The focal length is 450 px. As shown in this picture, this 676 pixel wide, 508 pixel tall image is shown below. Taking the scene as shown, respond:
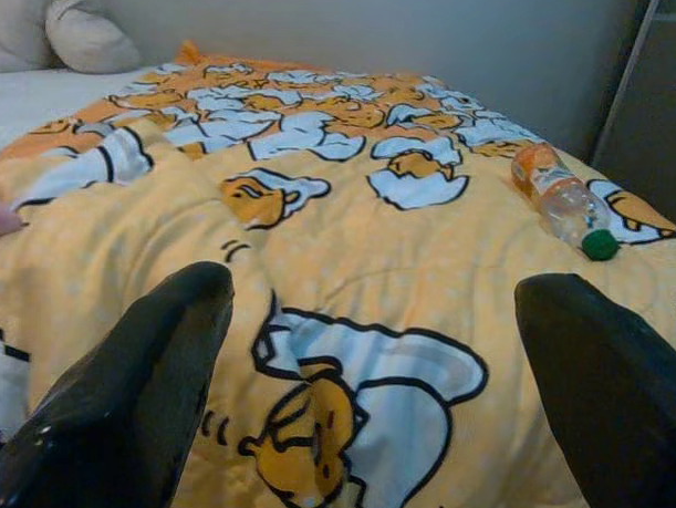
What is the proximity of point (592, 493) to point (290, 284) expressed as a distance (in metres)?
0.302

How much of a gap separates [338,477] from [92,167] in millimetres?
368

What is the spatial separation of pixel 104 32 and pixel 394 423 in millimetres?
1295

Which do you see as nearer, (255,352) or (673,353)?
(673,353)

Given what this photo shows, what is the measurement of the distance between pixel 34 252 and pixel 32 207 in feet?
0.305

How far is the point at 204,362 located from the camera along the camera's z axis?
88 millimetres

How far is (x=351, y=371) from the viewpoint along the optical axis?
334 mm

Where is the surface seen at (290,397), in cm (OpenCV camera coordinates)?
(-2.9, 8.8, 27.6)

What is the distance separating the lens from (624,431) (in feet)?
0.221

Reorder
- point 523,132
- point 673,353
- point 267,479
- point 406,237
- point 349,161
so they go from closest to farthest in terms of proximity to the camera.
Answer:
1. point 673,353
2. point 267,479
3. point 406,237
4. point 349,161
5. point 523,132

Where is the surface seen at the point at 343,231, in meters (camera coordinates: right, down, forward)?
(0.005, -0.022, 0.452)

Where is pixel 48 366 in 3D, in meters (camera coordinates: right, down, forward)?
(-0.182, 0.071, 0.282)

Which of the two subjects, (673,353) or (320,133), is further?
(320,133)

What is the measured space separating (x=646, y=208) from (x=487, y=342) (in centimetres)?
34.1

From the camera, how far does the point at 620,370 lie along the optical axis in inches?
2.68

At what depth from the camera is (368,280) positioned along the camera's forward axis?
0.384m

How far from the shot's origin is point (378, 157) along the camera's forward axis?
2.044 ft

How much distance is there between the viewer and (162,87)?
3.354 ft

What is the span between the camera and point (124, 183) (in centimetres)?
42.7

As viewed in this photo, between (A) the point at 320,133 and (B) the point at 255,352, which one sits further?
(A) the point at 320,133

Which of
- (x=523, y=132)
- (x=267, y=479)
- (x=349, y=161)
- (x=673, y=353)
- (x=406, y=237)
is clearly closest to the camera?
(x=673, y=353)

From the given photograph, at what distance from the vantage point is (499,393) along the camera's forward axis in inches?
13.45

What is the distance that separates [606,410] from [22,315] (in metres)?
0.349
